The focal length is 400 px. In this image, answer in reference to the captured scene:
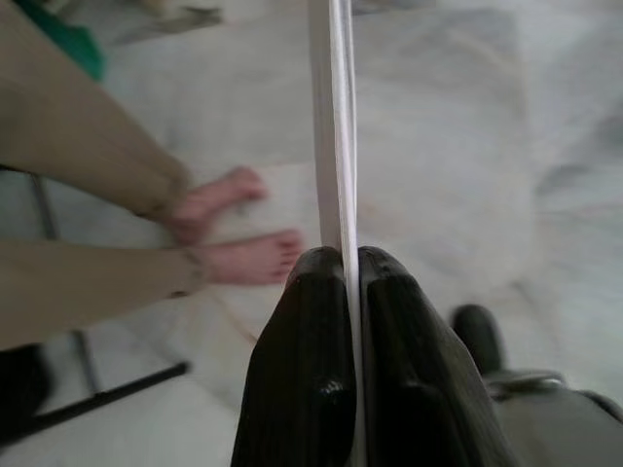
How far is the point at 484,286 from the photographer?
634 mm

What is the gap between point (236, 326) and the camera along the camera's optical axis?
0.81m

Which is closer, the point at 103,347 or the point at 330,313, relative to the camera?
the point at 330,313

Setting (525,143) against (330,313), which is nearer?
(330,313)

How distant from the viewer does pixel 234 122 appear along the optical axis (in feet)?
2.74

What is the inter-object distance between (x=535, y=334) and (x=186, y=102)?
2.637ft

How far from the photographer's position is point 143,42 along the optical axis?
913mm

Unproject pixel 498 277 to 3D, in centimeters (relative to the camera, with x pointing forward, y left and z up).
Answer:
(62.9, -29.6, -7.3)

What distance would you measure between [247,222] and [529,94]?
0.55m

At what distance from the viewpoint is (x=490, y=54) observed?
2.270 feet

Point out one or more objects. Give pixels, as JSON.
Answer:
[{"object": "white card", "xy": [333, 117]}]

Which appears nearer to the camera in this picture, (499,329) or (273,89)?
(499,329)

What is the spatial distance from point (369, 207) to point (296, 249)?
6.12 inches

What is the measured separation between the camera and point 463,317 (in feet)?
2.07

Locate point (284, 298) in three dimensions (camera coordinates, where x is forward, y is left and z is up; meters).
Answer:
(0.075, 0.005, -0.013)

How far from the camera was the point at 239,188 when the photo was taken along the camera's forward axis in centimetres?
77.7

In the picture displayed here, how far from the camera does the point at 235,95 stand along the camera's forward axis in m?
0.84

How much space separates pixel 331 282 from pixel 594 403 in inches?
11.89
